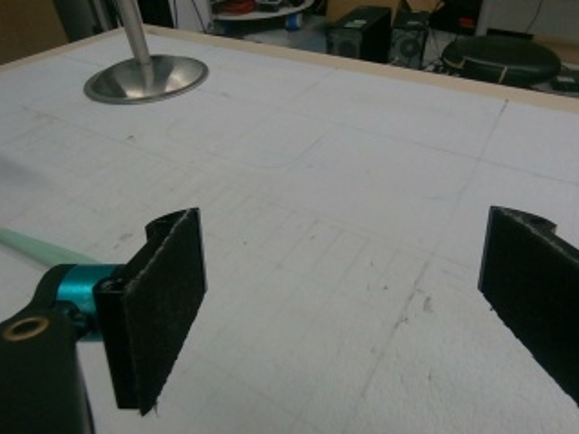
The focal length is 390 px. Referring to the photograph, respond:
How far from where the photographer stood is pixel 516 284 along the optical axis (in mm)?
87

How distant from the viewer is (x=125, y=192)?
0.311 metres

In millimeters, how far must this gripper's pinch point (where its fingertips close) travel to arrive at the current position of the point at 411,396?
109

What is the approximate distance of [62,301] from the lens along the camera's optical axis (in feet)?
0.241

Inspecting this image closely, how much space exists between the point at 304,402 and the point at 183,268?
4.75 inches

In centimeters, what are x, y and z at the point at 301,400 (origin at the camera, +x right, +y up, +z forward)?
(0.5, -8.4, 17.9)

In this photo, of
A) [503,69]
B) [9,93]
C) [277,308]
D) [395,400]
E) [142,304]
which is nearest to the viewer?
[142,304]

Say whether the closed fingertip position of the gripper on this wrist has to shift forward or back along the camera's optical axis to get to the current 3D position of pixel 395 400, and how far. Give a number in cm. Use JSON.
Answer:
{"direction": "forward", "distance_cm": 6.5}

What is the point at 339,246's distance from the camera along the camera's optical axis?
25.2 cm

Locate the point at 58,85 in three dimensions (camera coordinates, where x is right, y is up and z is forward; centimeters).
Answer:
(-28.5, 16.2, 49.2)

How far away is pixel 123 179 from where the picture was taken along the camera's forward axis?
1.062 feet

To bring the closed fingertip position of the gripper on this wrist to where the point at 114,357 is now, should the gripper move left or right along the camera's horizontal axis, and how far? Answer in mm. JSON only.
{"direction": "left", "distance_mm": 42}

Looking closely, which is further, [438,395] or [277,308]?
[277,308]

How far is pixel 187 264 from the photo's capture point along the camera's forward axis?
0.296ft

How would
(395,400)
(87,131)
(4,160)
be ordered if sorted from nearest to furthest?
(395,400)
(4,160)
(87,131)

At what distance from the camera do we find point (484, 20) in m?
1.730

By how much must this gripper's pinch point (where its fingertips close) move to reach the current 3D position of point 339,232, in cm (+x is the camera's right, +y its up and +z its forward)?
(2.1, -0.4, 15.1)

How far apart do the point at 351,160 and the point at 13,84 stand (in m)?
0.457

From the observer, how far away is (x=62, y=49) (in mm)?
609

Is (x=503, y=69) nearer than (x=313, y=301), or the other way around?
(x=313, y=301)

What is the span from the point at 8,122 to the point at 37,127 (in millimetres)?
42

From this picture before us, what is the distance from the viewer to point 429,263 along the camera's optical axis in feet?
0.781

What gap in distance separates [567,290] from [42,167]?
0.388m

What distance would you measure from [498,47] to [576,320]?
1278 mm

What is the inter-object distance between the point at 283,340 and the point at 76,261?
5.78 inches

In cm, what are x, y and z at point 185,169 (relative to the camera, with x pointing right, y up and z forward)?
(-8.7, 4.0, 33.1)

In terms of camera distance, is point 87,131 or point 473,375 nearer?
point 473,375
